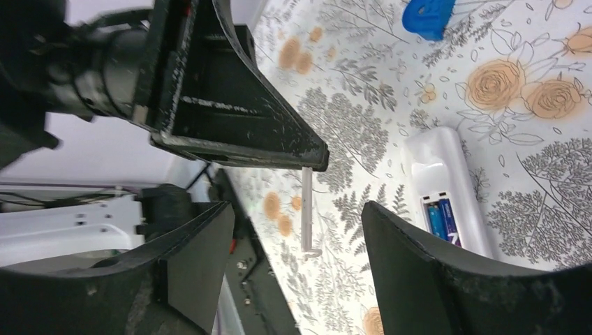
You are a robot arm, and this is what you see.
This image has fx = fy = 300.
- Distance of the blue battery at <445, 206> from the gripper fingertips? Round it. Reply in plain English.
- Distance from the fingertips to the blue battery at <445, 206>: 14 centimetres.
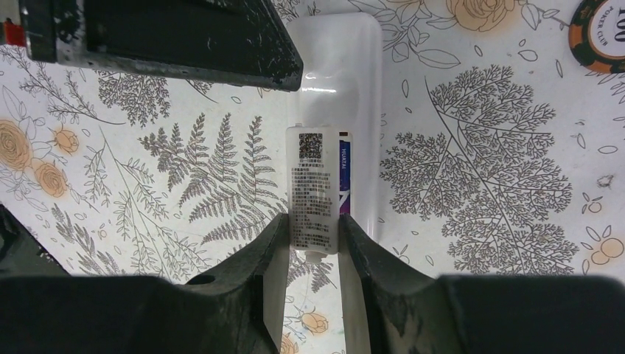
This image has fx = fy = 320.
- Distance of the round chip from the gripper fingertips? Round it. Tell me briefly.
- Distance from the fingertips to the round chip: 15 centimetres.
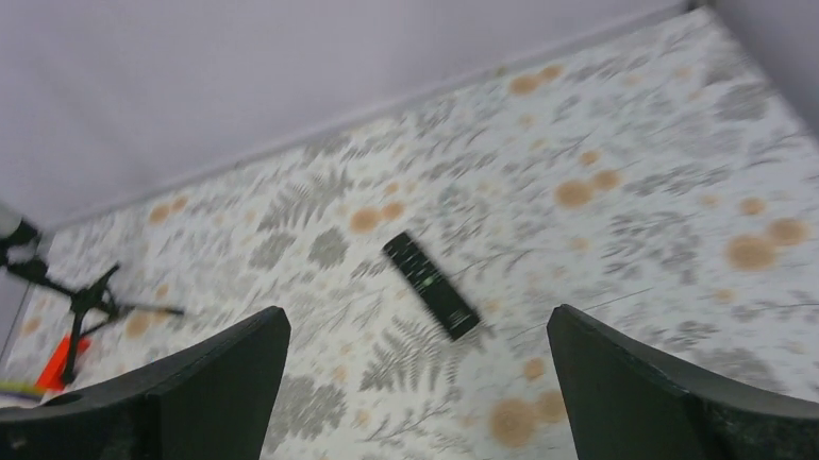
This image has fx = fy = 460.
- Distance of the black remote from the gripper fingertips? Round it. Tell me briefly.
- Distance from the fingertips to the black remote: 35 centimetres.
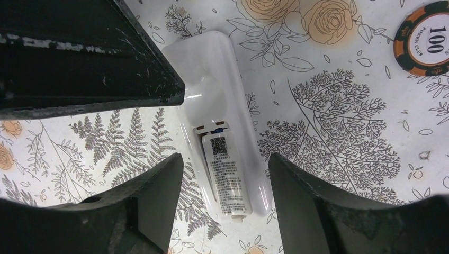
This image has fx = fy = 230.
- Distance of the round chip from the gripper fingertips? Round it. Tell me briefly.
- Distance from the fingertips to the round chip: 13 centimetres.
